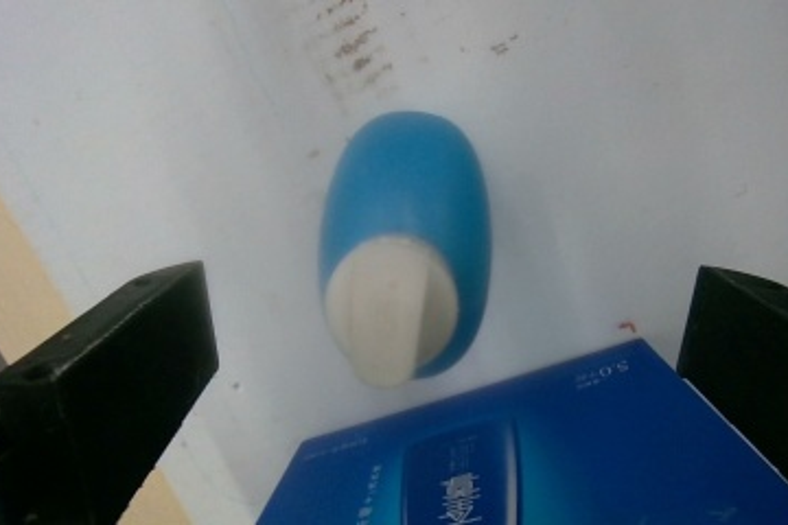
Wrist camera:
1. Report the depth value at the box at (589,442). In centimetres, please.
It's 22.9 cm away.
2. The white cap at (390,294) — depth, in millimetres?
About 109 mm from the camera.
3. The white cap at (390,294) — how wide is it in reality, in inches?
I'd put it at 1.2 in.
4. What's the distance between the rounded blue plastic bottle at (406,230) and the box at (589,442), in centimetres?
Roughly 16.7 cm.
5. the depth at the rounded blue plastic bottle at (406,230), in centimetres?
I'd estimate 12.6 cm.
